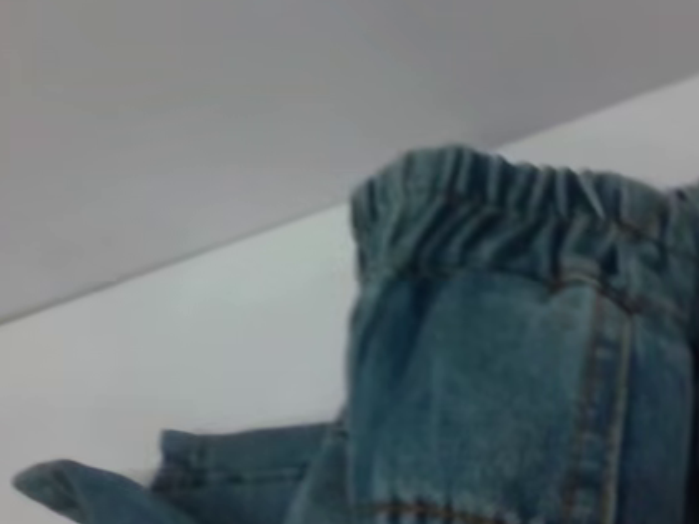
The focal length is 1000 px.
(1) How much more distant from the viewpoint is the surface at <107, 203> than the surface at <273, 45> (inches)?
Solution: 4.4
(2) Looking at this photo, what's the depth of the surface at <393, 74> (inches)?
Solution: 14.1
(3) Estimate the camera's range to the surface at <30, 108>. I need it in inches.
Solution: 16.0
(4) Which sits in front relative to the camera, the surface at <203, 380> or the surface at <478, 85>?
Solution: surface at <478, 85>
